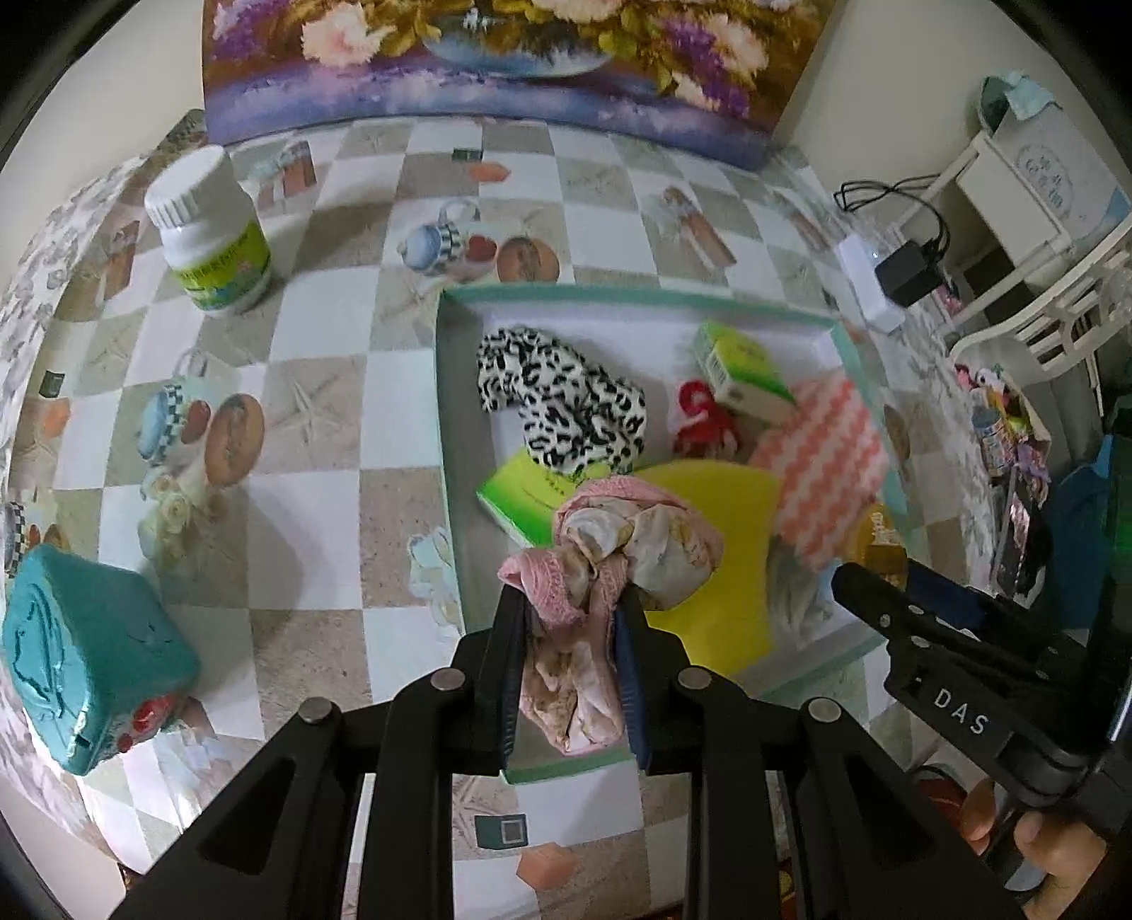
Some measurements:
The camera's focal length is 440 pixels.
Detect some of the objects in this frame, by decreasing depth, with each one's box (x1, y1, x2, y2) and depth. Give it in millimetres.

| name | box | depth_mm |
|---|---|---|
| white tray | [435, 284, 884, 781] | 248 |
| red toy | [674, 380, 740, 460] | 213 |
| green yellow box | [693, 321, 796, 425] | 204 |
| pink striped cloth | [749, 372, 889, 571] | 199 |
| green yellow box | [477, 451, 611, 548] | 181 |
| black white spotted cloth | [477, 327, 647, 475] | 173 |
| yellow cloth | [635, 459, 779, 676] | 167 |

